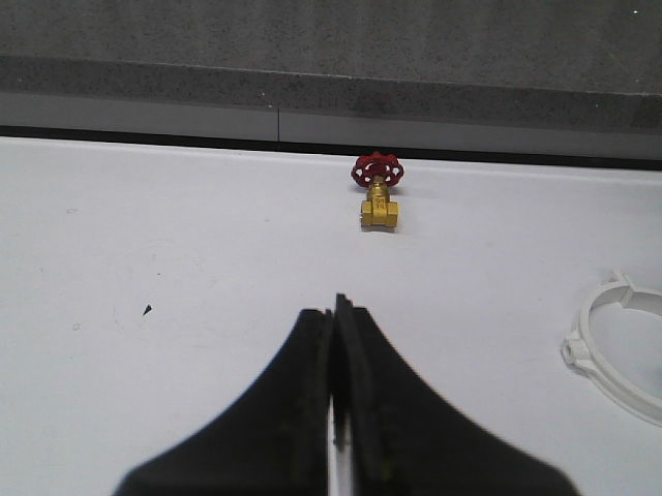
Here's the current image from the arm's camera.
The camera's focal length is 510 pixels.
Find the real distance, not the image one, between the surface at x=337, y=219 and the surface at x=512, y=227. In centimeters, please. Answer in a sentence.
I'd say 17.0 centimeters.
From where this photo was taken, how far away is the surface at x=477, y=86 in centimeters? Tell me briefly.
Depth: 50.7 centimeters.
Depth comparison between the surface at x=140, y=129 and the surface at x=580, y=398: which is farther? Answer in a sentence.
The farther one is the surface at x=140, y=129.
From the camera, how far is the surface at x=620, y=304 in centimeters? Answer in a sentence.
The surface at x=620, y=304 sits about 42.8 centimeters away.
Camera distance of the surface at x=337, y=219 in centimeters? Tell me briefly.
Close to 49.2 centimeters.
